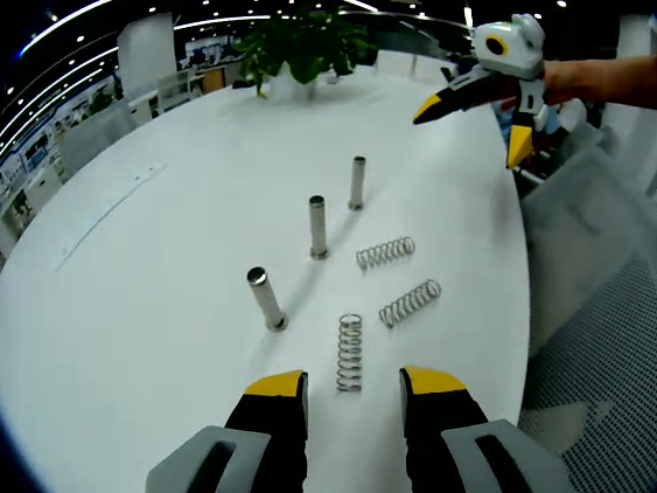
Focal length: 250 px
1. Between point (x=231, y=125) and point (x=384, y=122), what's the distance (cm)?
roughly 34.3 centimeters
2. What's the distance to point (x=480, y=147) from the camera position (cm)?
roughly 42.0 centimeters
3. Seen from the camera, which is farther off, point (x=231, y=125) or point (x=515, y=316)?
point (x=231, y=125)
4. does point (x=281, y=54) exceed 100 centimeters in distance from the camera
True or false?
false
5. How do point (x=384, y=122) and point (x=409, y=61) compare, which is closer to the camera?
point (x=384, y=122)
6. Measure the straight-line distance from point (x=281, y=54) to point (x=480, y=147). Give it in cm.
roughly 52.2 centimeters
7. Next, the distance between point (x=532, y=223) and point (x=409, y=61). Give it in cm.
roughly 138.8 centimeters
